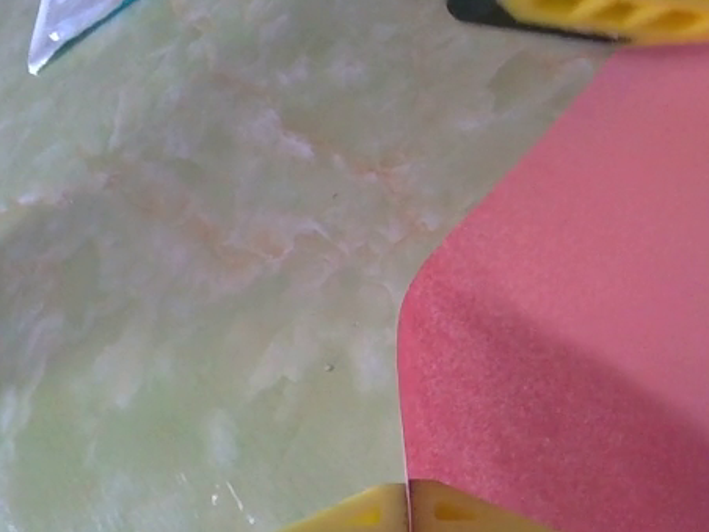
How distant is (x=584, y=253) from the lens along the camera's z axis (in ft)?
0.46

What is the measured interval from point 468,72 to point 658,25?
0.246 feet

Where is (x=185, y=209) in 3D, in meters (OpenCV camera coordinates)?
(-0.061, -0.020, 0.226)

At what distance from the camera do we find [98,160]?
0.27 metres

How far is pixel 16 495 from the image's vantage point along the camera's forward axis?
0.703 ft

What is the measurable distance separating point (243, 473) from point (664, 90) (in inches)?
5.80

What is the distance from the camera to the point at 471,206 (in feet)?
0.53

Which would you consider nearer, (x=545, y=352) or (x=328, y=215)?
(x=545, y=352)

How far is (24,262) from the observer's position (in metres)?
0.27

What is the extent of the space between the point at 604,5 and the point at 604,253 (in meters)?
0.06

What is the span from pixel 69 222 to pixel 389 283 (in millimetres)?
164

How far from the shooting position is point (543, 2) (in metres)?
0.10

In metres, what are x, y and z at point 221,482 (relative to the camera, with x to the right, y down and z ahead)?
(-0.037, 0.060, 0.171)

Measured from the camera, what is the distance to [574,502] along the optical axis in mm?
120

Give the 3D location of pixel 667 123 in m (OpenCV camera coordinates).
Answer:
(0.075, -0.034, 0.141)

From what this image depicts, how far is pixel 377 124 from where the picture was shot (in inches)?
7.57

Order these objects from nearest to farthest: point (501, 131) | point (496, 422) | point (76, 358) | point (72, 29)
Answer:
point (496, 422)
point (501, 131)
point (76, 358)
point (72, 29)

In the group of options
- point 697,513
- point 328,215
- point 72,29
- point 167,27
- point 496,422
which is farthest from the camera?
point 72,29

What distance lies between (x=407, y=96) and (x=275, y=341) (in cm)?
8.5

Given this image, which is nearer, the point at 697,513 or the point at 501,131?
the point at 697,513

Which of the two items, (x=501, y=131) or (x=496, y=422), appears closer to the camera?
(x=496, y=422)

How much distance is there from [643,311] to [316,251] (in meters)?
0.10

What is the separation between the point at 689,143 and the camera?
0.14 m
